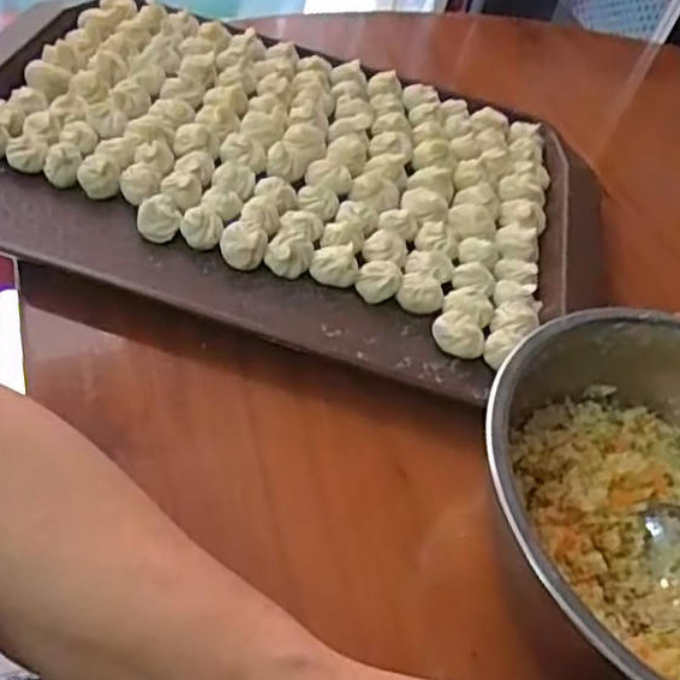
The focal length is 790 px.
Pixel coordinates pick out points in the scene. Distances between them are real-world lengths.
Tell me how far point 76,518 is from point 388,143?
0.354 m

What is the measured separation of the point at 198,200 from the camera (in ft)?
1.521

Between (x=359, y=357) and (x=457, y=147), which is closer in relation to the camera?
(x=359, y=357)

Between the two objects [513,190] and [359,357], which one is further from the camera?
[513,190]

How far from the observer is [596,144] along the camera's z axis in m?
0.976

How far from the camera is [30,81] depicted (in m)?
0.512

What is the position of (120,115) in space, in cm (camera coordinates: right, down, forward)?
(-14.4, -14.7, 50.0)

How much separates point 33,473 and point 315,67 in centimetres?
40.5

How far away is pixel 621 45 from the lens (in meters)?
0.829

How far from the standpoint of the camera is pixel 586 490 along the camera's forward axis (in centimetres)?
36.2

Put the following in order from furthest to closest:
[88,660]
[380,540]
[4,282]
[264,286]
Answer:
[4,282] > [264,286] > [380,540] > [88,660]

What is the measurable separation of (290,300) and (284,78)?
0.658 ft

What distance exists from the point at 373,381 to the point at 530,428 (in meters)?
0.080

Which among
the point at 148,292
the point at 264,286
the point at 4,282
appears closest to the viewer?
the point at 148,292

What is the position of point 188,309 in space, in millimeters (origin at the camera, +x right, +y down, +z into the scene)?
(-80, -16, 409)

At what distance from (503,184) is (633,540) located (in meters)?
0.269

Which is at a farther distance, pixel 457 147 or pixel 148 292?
pixel 457 147

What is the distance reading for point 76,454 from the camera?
11.75 inches

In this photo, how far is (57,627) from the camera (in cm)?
27.0

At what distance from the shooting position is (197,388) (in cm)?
39.8

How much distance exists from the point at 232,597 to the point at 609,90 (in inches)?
31.45

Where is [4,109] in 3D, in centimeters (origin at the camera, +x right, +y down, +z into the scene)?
(-21.4, -14.6, 48.0)

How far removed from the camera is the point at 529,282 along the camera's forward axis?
479 millimetres
